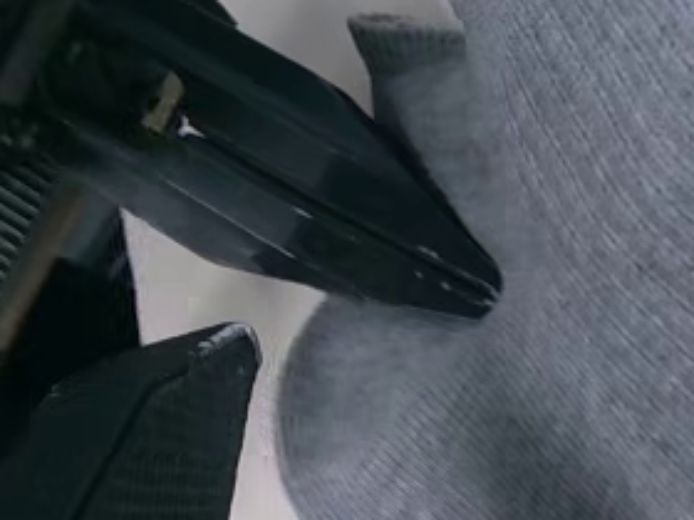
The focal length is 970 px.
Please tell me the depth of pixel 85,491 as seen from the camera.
About 3 inches.
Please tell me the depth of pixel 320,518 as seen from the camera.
About 5 inches.
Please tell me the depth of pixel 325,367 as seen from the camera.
About 6 inches.
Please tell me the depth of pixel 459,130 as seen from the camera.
About 5 inches.
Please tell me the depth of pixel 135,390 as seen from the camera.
About 3 inches.
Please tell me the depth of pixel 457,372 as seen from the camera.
About 5 inches.
